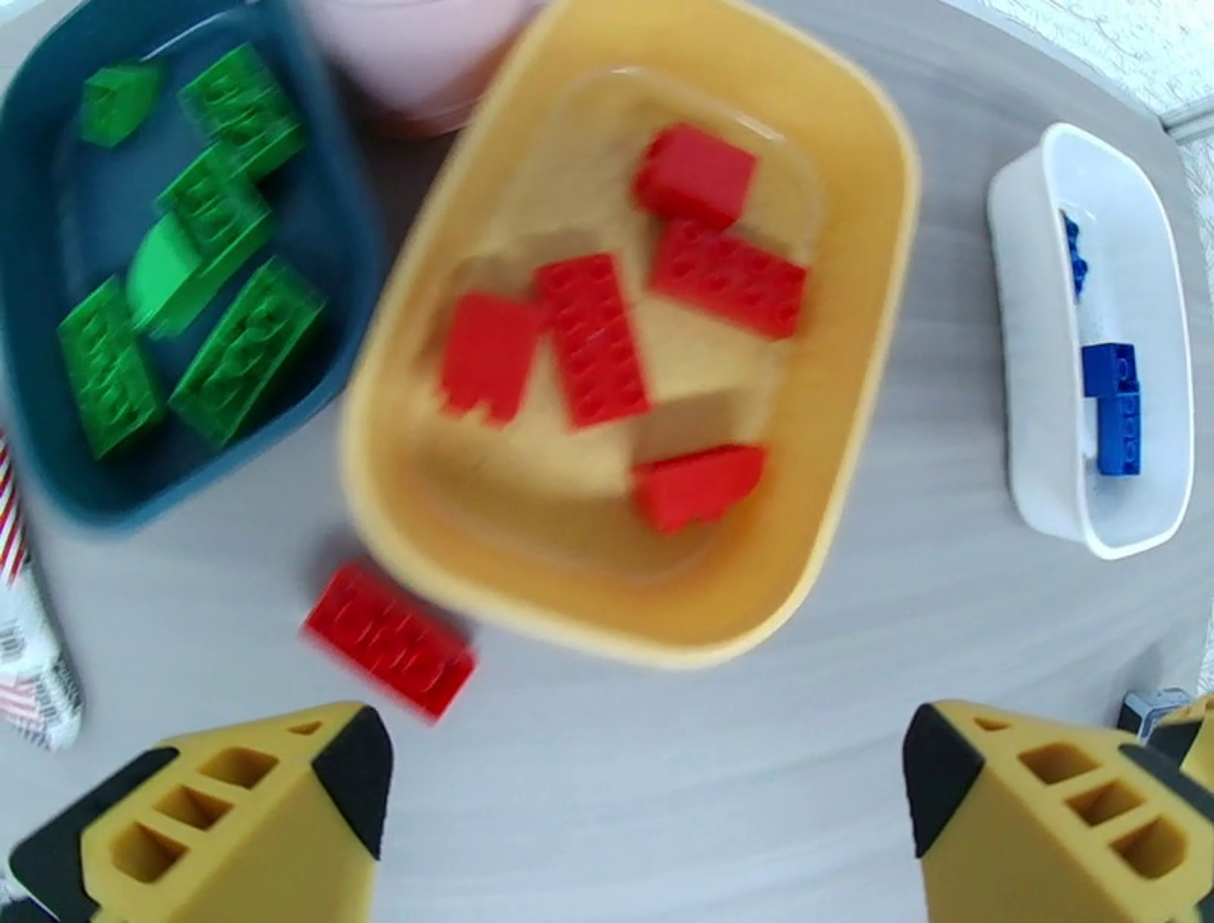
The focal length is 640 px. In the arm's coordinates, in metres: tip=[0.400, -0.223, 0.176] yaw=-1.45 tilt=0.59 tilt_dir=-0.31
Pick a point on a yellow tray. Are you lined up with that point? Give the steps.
Yellow tray: pixel (512, 524)
Going straight down, the gripper lands at: (542, 619)
Error right in the picture ≈ -0.004 m
Error up in the picture ≈ 0.025 m
Picture right, in the arm's axes = (cos(yaw), sin(yaw)) = (cos(-1.45), sin(-1.45)) = (0.121, -0.993)
Picture up, in the arm's axes = (-sin(yaw), cos(yaw)) = (0.993, 0.121)
Move = error right × picture right + error up × picture up = -0.004 × (0.121, -0.993) + 0.025 × (0.993, 0.121) = (0.024, 0.007) m
Target = tip + move = (0.400, -0.223) + (0.024, 0.007) = (0.424, -0.216) m
Distance to move = √(0.024² + 0.007²) = 0.025 m
Lined up (within 0.02 m)? 0.025 ≥ 0.02, so no
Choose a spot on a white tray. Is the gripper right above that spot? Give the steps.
White tray: pixel (1072, 175)
Going straight down, the gripper lands at: (542, 619)
Error right in the picture ≈ 0.327 m
Error up in the picture ≈ 0.233 m
Picture right, in the arm's axes = (cos(yaw), sin(yaw)) = (cos(-1.45), sin(-1.45)) = (0.121, -0.993)
Picture up, in the arm's axes = (-sin(yaw), cos(yaw)) = (0.993, 0.121)
Move = error right × picture right + error up × picture up = 0.327 × (0.121, -0.993) + 0.233 × (0.993, 0.121) = (0.271, -0.297) m
Target = tip + move = (0.400, -0.223) + (0.271, -0.297) = (0.671, -0.520) m
Distance to move = √(0.271² + (-0.297)²) = 0.402 m
Lined up (within 0.02 m)? 0.402 ≥ 0.02, so no
